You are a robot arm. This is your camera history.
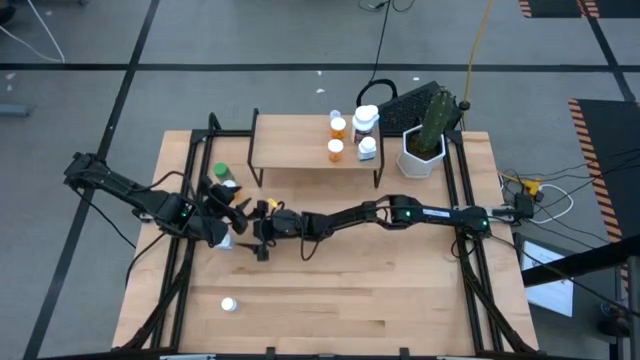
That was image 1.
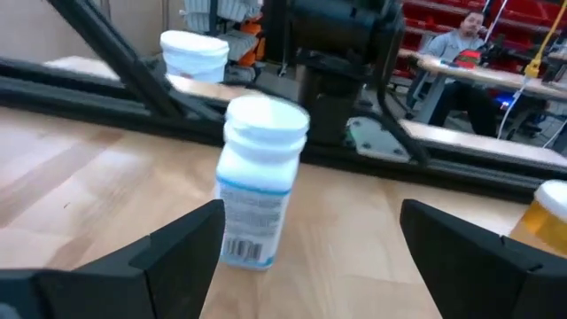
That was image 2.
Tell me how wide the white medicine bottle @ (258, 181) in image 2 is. approx. 34 mm
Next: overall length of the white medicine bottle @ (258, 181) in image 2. approx. 89 mm
